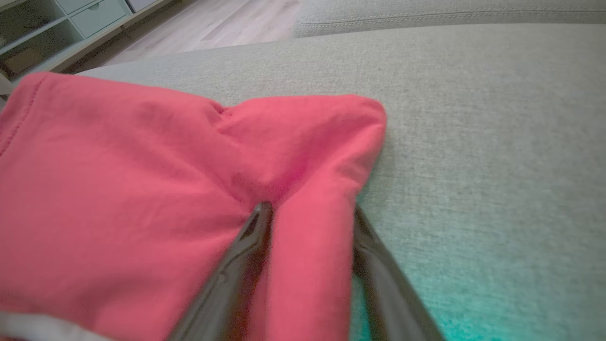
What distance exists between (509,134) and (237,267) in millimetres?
134

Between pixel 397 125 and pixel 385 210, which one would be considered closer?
pixel 385 210

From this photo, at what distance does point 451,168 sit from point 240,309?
0.102 metres

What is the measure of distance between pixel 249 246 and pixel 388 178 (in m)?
0.067

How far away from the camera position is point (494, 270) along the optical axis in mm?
77

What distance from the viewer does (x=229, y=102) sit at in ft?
0.568

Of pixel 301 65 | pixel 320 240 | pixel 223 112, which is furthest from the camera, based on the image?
pixel 301 65

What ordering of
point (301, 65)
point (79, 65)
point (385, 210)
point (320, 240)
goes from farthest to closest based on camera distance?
1. point (79, 65)
2. point (301, 65)
3. point (385, 210)
4. point (320, 240)

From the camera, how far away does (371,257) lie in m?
0.077

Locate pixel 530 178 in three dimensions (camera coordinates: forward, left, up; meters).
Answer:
(0.093, -0.094, 0.005)

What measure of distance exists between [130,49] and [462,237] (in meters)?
2.370

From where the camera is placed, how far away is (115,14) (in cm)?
162.3

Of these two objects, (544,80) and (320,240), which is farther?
(544,80)

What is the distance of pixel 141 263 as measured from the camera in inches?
3.14

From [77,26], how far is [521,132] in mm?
2316

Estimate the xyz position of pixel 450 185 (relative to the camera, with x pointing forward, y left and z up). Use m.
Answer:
(0.097, -0.062, 0.001)

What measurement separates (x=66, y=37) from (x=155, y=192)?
2.224m

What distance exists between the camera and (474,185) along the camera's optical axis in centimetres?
9.5

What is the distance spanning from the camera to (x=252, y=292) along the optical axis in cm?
8.1

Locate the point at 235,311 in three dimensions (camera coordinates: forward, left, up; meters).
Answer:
(0.067, 0.020, -0.035)

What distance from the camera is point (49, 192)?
0.095m

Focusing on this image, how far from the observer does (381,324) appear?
2.44 inches

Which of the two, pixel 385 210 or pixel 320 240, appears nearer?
pixel 320 240
